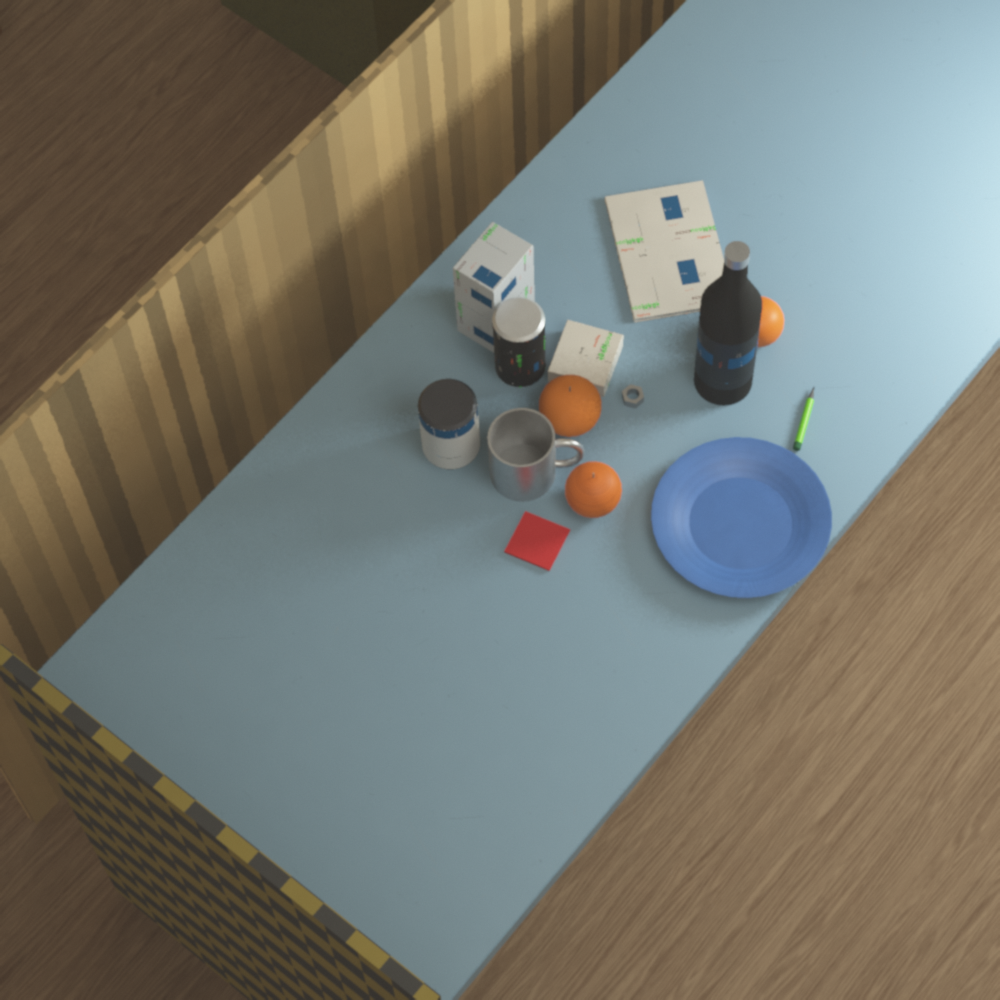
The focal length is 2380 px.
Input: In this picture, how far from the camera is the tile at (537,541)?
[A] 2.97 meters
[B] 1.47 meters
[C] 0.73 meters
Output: A
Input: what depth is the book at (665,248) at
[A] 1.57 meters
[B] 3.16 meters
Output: B
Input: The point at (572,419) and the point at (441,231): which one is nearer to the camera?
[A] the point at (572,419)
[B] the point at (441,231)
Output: A
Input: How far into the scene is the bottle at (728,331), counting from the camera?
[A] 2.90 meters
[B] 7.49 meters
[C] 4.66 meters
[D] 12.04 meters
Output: A
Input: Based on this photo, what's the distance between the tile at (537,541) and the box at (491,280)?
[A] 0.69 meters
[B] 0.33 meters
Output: B
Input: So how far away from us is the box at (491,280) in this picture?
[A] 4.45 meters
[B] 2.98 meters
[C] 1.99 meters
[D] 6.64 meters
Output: B
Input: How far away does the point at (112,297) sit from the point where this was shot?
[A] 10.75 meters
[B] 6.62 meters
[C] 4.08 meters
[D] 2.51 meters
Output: C
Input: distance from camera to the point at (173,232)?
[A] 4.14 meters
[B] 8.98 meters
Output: A
